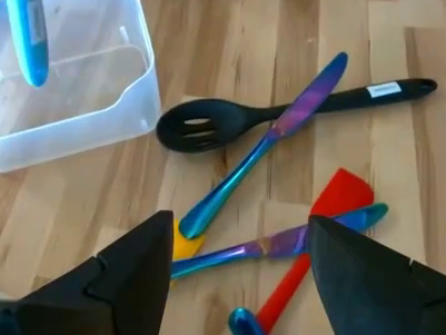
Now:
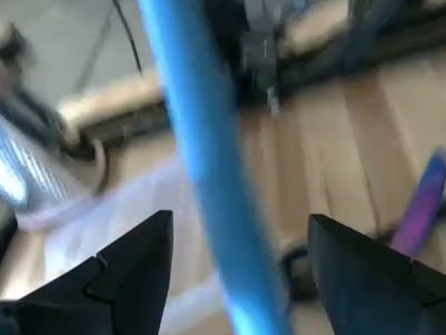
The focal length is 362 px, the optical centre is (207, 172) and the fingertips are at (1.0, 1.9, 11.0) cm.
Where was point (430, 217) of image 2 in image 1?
[315, 106]
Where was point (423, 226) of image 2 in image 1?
[306, 112]
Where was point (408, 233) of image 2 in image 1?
[295, 115]
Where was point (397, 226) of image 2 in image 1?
[287, 108]
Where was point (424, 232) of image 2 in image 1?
[307, 117]
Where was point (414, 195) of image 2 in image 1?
[309, 86]
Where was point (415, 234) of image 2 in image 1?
[298, 116]
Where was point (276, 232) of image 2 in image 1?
[180, 88]
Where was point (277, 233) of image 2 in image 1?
[181, 89]
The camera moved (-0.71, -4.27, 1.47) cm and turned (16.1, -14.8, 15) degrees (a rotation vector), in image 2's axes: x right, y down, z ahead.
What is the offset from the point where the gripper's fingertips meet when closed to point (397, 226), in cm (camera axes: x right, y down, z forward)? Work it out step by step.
In image 1: (287, 108)
Lens distortion: small
Corrected for the turn = (287, 108) rotated by (-16.1, 14.8, -15) degrees = (382, 176)
Parallax in y = 176 − 226 = -50 px
Pixels from centre = 176 − 172 = 4 px
Depth = (focal length × move down − pixels from centre × move ahead) / parallax = (362 × (-4.27) − 4 × 1.47) / (-50) = (-1545.74 − 5.88) / (-50) = -1551.62 / (-50) = 31.0 cm
Right of the camera ≈ 16.5 cm
Down from the camera ≈ 4.7 cm
From the fingertips = (right, down, depth) − fingertips = (16.5, 4.7, 31.0) − (1.0, 1.9, 11.0) = (15.5, 2.8, 20.0) cm
Would the fingertips close on that exact spot? no
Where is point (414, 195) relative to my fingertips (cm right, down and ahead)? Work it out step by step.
In image 1: (309, 86)
Lens distortion: small
Corrected for the turn = (309, 86) rotated by (-16.1, 14.8, -15) degrees = (398, 147)
Parallax in y = 147 − 195 = -48 px
Pixels from centre = 147 − 172 = -25 px
Depth = (focal length × move down − pixels from centre × move ahead) / parallax = (362 × (-4.27) − (-25) × 1.47) / (-48) = (-1545.74 − (-36.75)) / (-48) = -1508.99 / (-48) = 31.4 cm
Right of the camera ≈ 18.1 cm
Down from the camera ≈ 2.0 cm
From the fingertips = (right, down, depth) − fingertips = (18.1, 2.0, 31.4) − (1.0, 1.9, 11.0) = (17.1, 0.1, 20.4) cm
Would the fingertips close on that exact spot? no
